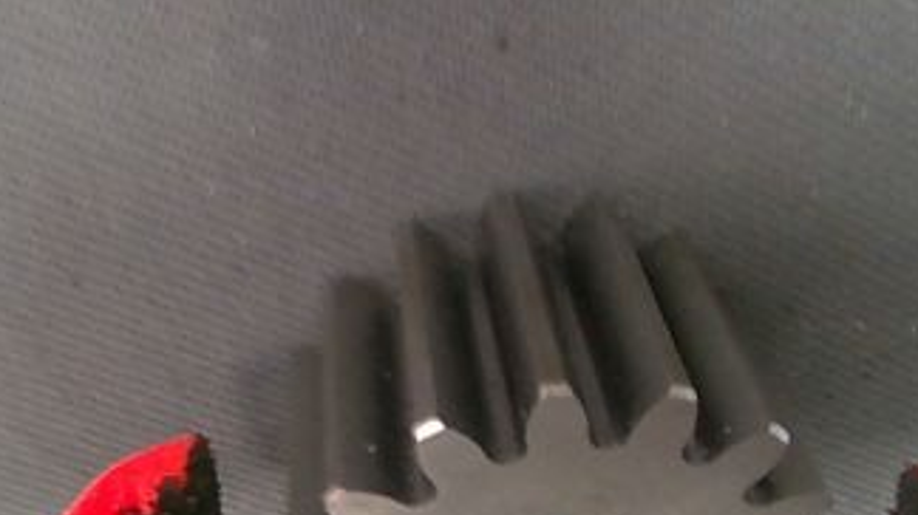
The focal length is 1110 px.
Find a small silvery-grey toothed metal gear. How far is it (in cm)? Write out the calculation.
Pixel: (559, 507)
Edge pixels: (295, 456), (825, 505)
Span in the image = sqrt((825 - 295)**2 + (505 - 456)**2) = 532 px
True span ~ 4.1 cm
Depth = focal length * true span / span in the image = 1110 * 4.1 / 532 = 8.6 cm
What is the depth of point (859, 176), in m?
0.10
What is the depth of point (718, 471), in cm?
7.8
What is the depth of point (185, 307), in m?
0.10
